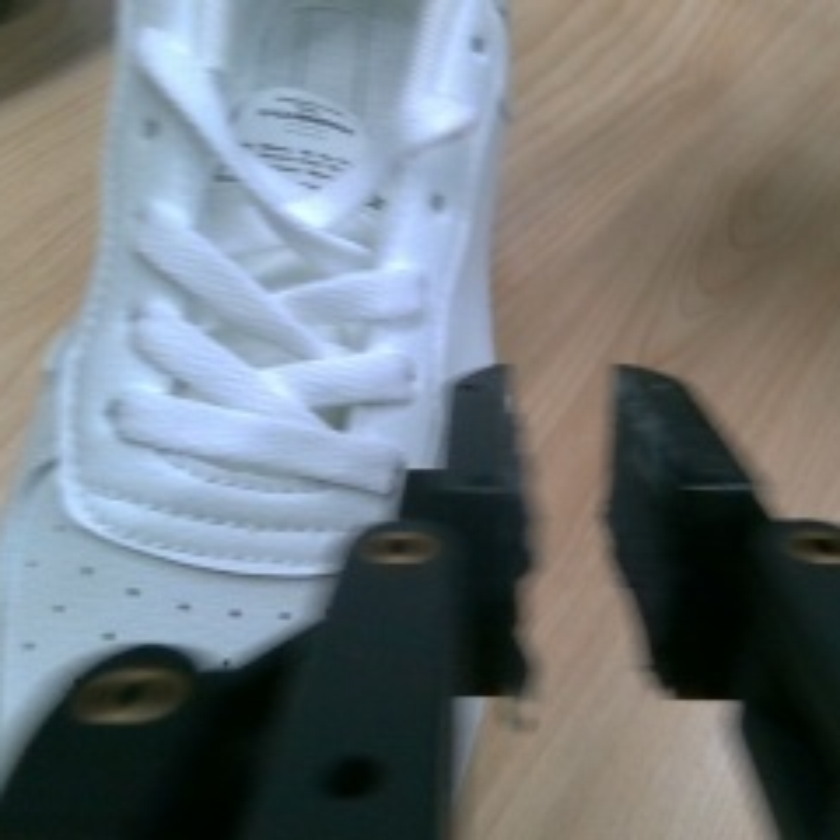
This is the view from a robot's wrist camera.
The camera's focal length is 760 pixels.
If the camera stays put, does the white sneaker need to go right or left to end up horizontally centred? right
Which way, up or down in the image, would the white sneaker have to slide to end up at the tongue label? up
Is the tongue label more than 10 mm in width? yes
